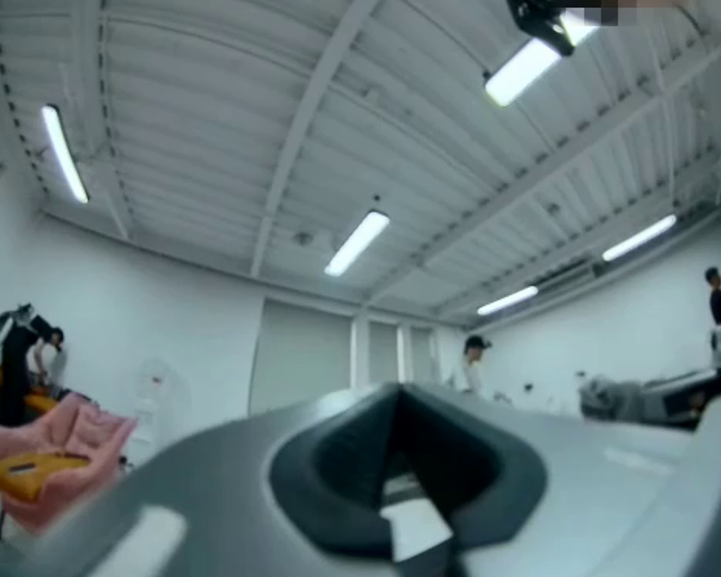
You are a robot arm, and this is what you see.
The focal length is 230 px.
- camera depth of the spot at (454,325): 5197 mm
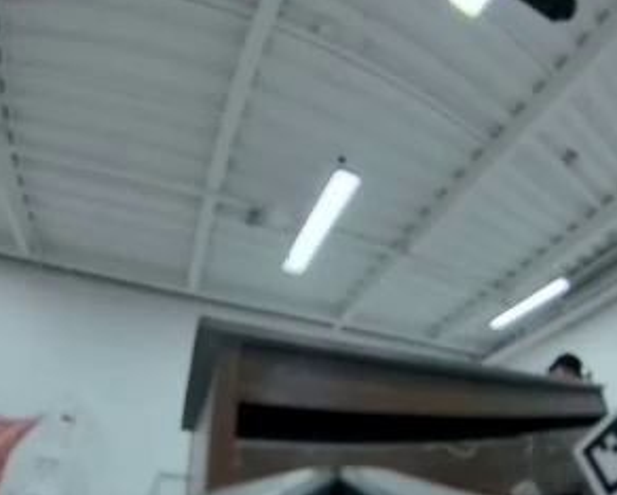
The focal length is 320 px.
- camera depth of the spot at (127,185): 2648 mm
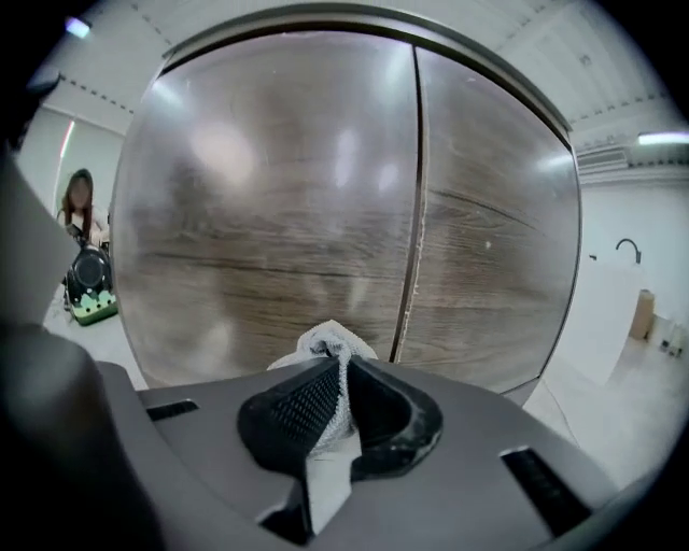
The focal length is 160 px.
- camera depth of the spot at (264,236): 334 mm
